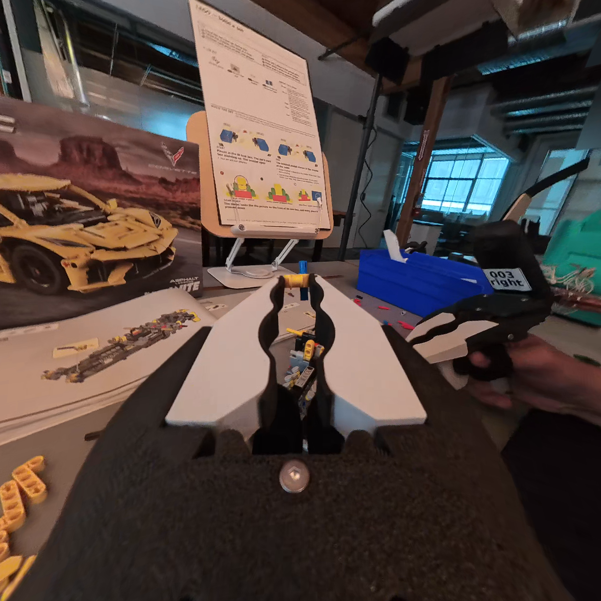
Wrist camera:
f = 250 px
Pixel (4, 287) has a depth from the camera of 31.1 centimetres.
In camera coordinates, the small yellow connector located at (295, 281) has a depth of 13.5 centimetres.
The depth of pixel (139, 531) is 4.3 centimetres.
The real-world distance between the small yellow connector located at (295, 281) and pixel (374, 304) is approximately 47.8 centimetres.
Measured from the camera, pixel (235, 410) is 6.5 centimetres away.
